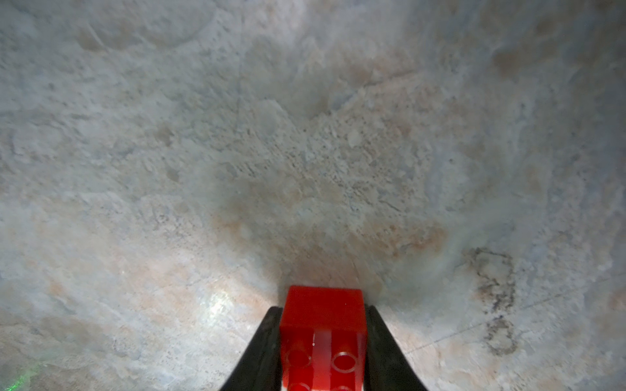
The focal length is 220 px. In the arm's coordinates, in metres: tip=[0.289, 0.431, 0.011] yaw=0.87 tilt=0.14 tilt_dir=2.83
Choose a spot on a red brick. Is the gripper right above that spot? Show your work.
Red brick: pixel (323, 335)
Going straight down, the gripper lands at: (320, 318)
Error right in the picture ≈ 0.002 m
Error up in the picture ≈ 0.011 m (measured in the arm's xy plane; from this camera angle, the point appears below the landing spot)
Picture right, in the arm's axes = (cos(yaw), sin(yaw)) = (cos(0.87), sin(0.87)) = (0.645, 0.764)
Picture up, in the arm's axes = (-sin(yaw), cos(yaw)) = (-0.764, 0.645)
Move = error right · picture right + error up · picture up = 0.002 · (0.645, 0.764) + 0.011 · (-0.764, 0.645) = (-0.007, 0.009) m
New position = tip + move = (0.289, 0.431) + (-0.007, 0.009) = (0.282, 0.440) m
Length of the move = √((-0.007)² + 0.009²) = 0.011 m
Lined up (within 0.02 m)? 0.011 < 0.02, so yes
